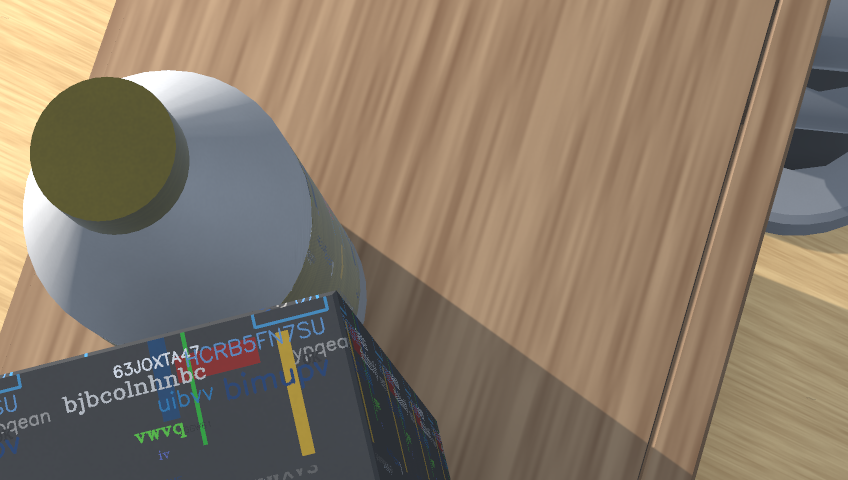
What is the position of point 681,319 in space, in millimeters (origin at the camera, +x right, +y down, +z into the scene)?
(71, 22, 561)

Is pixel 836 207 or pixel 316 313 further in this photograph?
pixel 836 207

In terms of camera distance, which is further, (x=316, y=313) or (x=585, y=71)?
(x=585, y=71)

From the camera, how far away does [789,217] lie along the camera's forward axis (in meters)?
1.019

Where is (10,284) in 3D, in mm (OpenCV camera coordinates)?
(-222, 24, 1087)

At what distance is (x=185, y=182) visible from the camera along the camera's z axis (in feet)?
1.367

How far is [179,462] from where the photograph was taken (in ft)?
1.186

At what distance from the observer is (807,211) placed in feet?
3.338

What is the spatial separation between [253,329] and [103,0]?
0.778 metres

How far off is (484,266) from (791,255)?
0.510m

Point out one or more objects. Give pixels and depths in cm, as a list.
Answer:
- bottle [175,208]: 42.3 cm

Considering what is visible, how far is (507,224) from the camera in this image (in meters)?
0.571

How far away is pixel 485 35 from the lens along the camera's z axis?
1.913ft

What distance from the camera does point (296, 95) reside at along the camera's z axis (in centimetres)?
58.5

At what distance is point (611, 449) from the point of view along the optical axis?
555 mm

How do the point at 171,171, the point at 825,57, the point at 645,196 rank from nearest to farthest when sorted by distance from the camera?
the point at 171,171, the point at 645,196, the point at 825,57

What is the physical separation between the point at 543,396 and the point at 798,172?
494 millimetres

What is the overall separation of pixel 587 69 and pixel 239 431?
0.245m
